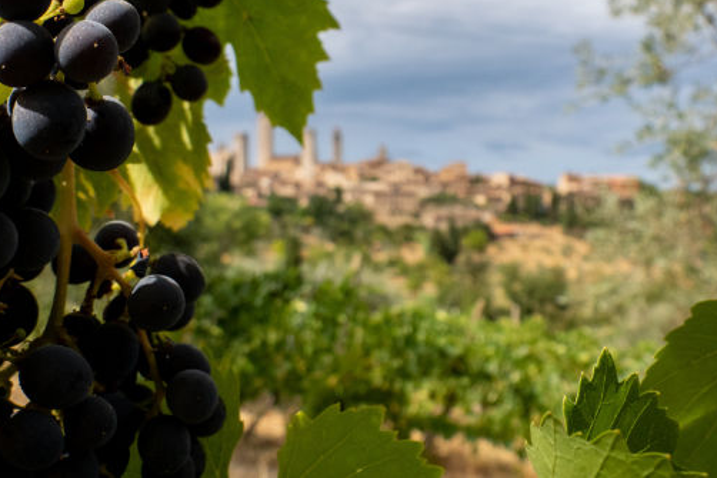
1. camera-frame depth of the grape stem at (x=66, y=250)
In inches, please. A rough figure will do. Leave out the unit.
9
